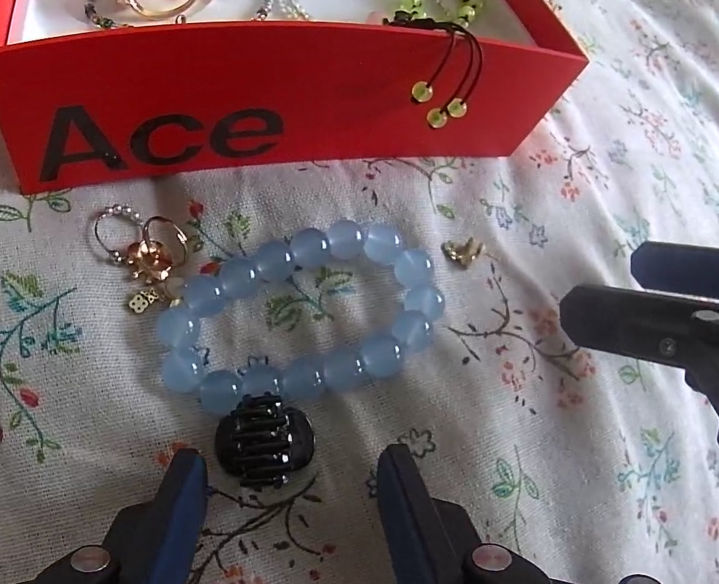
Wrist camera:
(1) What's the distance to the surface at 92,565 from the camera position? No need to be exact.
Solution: Approximately 7 centimetres.
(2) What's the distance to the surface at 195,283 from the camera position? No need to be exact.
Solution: Approximately 13 centimetres.
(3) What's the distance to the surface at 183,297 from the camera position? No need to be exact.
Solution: Approximately 13 centimetres.
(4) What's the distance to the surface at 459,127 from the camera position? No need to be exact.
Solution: Approximately 17 centimetres.
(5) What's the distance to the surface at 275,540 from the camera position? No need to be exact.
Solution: Approximately 11 centimetres.
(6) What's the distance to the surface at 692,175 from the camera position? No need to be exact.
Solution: Approximately 27 centimetres.
